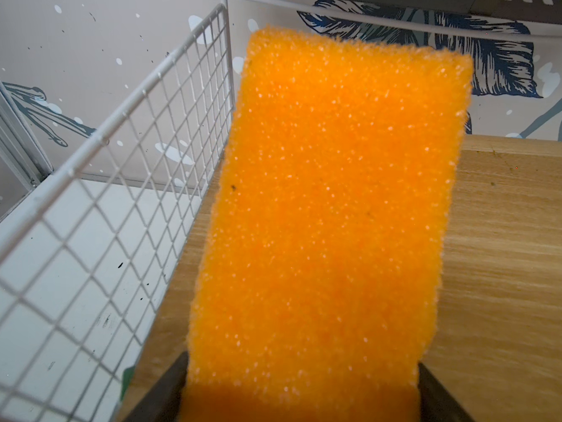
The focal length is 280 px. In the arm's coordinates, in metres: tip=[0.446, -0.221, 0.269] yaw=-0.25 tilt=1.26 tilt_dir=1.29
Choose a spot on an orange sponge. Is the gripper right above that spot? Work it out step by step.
Orange sponge: at (339, 237)
Going straight down, the gripper lands at: (292, 364)
Gap right in the image ≈ 0.009 m
Gap up in the image ≈ 0.015 m
Image right, in the arm's axes = (cos(yaw), sin(yaw)) = (cos(-0.25), sin(-0.25)) = (0.969, -0.247)
Image up, in the arm's axes = (-sin(yaw), cos(yaw)) = (0.247, 0.969)
Move = gap right × image right + gap up × image up = 0.009 × (0.969, -0.247) + 0.015 × (0.247, 0.969) = (0.012, 0.012) m
New position = tip + move = (0.446, -0.221) + (0.012, 0.012) = (0.458, -0.209) m
Distance to move = √(0.012² + 0.012²) = 0.017 m
Lined up (within 0.02 m)? 0.017 < 0.02, so yes
